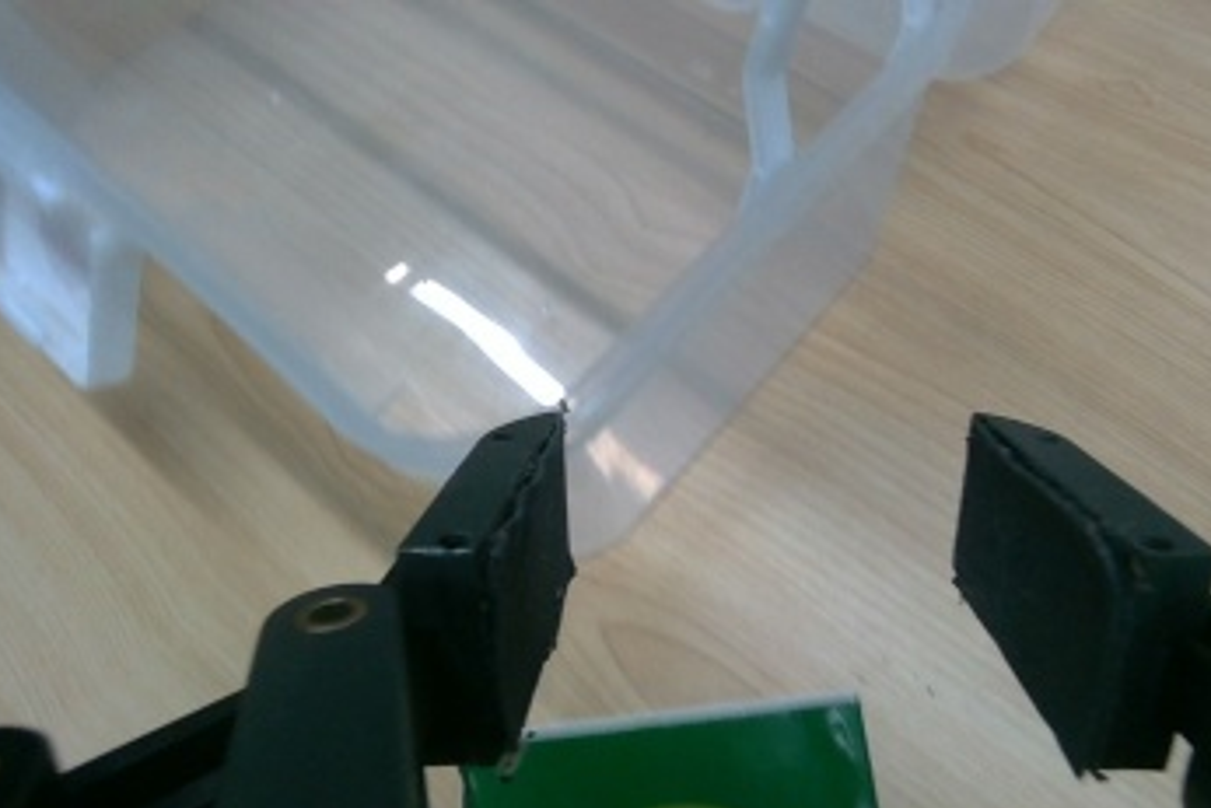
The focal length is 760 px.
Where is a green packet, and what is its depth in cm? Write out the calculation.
Location: (740, 771)
Edge pixels: (516, 767), (869, 767)
Apparent size = 869 - 516 = 353 px
Actual size ≈ 6.3 cm
Distance from the camera = focal length * actual size / apparent size = 760 * 6.3 / 353 = 13.6 cm
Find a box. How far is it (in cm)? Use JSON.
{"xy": [516, 204], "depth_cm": 28.2}
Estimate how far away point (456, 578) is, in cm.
6.8
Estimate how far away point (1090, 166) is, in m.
0.281
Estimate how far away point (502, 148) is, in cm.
29.4
